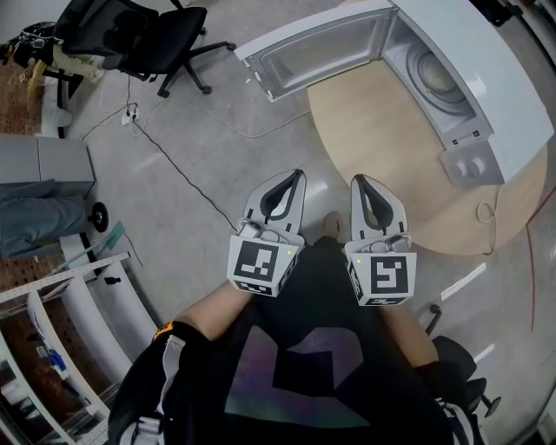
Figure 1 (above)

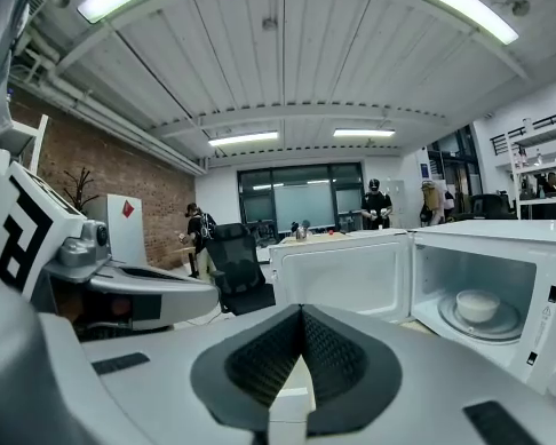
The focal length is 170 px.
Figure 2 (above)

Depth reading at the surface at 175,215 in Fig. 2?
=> That's 3.60 m.
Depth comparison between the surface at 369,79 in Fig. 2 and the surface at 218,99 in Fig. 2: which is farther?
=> I'd go with the surface at 218,99 in Fig. 2.
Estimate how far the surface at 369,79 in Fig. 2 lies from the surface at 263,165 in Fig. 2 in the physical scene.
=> It's about 3.00 m.
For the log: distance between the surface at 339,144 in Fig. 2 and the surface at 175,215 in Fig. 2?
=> I get 4.15 m.
